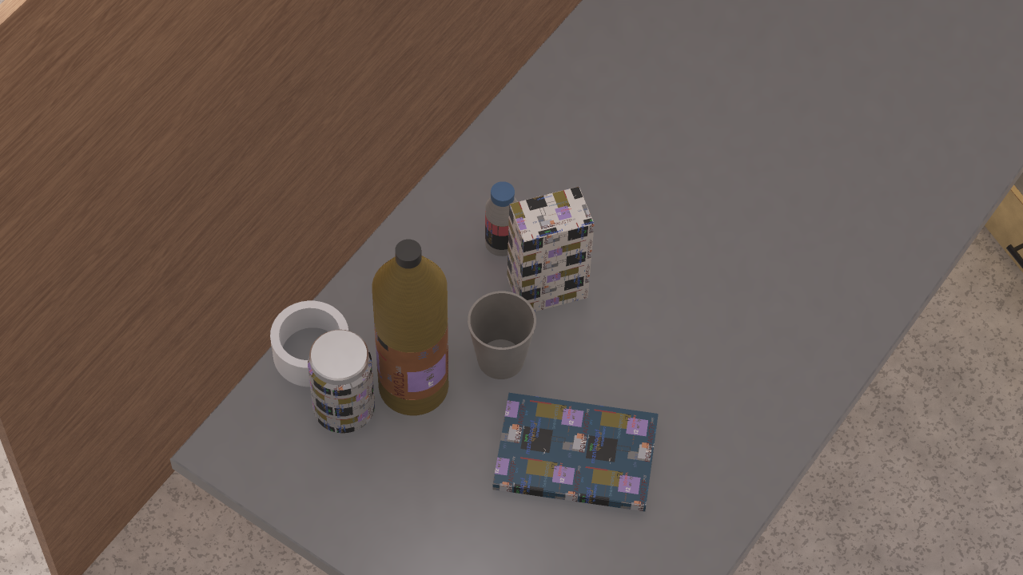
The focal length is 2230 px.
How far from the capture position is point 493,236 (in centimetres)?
287.2

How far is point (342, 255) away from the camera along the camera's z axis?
3.77 meters

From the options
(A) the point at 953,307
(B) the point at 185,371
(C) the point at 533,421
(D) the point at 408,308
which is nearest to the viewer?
(D) the point at 408,308

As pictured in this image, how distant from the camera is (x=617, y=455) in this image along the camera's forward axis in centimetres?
273.6

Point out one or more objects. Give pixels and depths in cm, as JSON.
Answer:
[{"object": "bottle", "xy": [411, 331], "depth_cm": 260.5}]

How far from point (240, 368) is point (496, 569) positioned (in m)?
1.08

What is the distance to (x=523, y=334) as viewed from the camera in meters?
2.80

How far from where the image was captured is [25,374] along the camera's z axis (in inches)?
118.96

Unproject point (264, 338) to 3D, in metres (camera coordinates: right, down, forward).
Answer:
(-0.405, 0.083, 3.662)

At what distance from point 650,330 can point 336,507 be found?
46.6 cm

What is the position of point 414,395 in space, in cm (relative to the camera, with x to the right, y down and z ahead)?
(-11.9, 13.3, 273.6)

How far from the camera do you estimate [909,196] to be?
2.97 m

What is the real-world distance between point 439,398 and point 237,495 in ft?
0.91

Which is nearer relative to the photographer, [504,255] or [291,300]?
[504,255]

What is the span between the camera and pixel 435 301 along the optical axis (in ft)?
8.48

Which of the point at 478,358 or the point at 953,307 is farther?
the point at 953,307

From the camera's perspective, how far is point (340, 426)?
2.74 m

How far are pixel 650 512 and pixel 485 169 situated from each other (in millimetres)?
545
